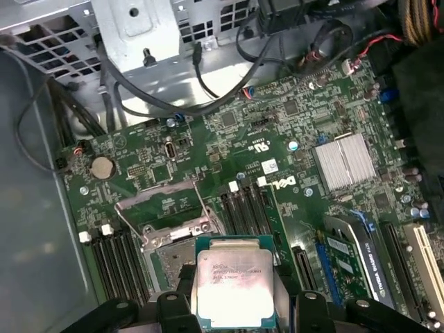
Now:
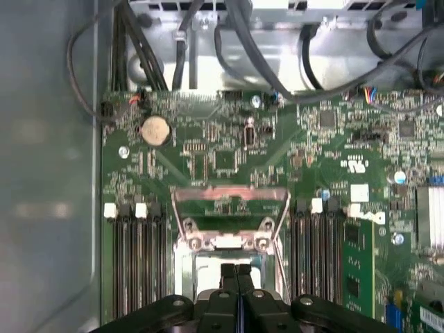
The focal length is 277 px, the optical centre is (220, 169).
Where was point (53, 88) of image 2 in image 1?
[12, 162]
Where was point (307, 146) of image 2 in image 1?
[219, 143]
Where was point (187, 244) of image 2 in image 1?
[150, 244]
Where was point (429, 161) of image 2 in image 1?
[315, 126]
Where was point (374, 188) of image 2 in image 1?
[280, 159]
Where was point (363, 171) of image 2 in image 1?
[267, 148]
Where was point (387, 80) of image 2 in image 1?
[269, 73]
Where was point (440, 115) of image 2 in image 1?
[313, 89]
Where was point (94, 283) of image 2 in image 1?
[89, 293]
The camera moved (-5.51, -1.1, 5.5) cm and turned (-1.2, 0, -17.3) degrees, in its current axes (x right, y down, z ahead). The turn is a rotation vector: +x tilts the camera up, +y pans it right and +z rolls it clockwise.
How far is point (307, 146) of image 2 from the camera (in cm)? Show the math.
Same point in image 1: (219, 143)
Lens distortion: small
Corrected for the turn = (219, 143) rotated by (1.2, 0, 17.3) degrees = (228, 138)
Disparity in x = 228 - 307 = -79 px
Pixels from centre = 228 - 220 = 8 px
Depth = (focal length * move right - pixels from centre * move ahead) / disparity = (277 * (-5.51) - 8 * 5.5) / (-79) = (-1526.27 - 44) / (-79) = -1570.27 / (-79) = 19.9 cm
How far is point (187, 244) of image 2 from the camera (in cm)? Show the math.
Same point in image 1: (150, 244)
Lens distortion: small
Corrected for the turn = (150, 244) rotated by (1.2, 0, 17.3) degrees = (132, 214)
Disparity in x = 132 - 187 = -55 px
Pixels from centre = 132 - 220 = -88 px
Depth = (focal length * move right - pixels from centre * move ahead) / disparity = (277 * (-5.51) - (-88) * 5.5) / (-55) = (-1526.27 - (-484)) / (-55) = -1042.27 / (-55) = 19.0 cm
